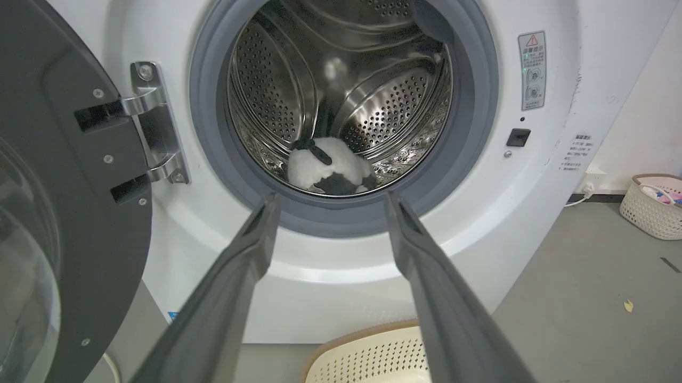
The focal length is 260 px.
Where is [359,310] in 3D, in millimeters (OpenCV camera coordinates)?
(44, 222, 458)

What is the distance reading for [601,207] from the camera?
1005 millimetres

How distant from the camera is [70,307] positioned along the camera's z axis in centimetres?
23.3

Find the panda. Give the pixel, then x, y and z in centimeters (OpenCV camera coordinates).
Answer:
[328,173], at (-1.2, -2.1, 46.2)

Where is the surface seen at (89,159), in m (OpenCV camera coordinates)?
(-0.212, -0.023, 0.219)

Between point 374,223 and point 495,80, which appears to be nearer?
point 495,80

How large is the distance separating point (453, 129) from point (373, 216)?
16.0 cm

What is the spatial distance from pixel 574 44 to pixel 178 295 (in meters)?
0.617

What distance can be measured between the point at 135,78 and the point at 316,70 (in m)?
0.440

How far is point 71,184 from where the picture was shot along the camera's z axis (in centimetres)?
21.2

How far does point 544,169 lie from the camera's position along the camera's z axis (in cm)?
30.5

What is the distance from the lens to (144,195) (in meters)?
0.272

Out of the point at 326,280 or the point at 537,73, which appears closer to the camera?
the point at 537,73

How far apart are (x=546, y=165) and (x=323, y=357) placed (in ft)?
1.363

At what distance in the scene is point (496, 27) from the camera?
24.1 cm

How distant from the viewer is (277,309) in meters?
0.454

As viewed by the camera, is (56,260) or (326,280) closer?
(56,260)

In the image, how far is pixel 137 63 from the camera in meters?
0.252
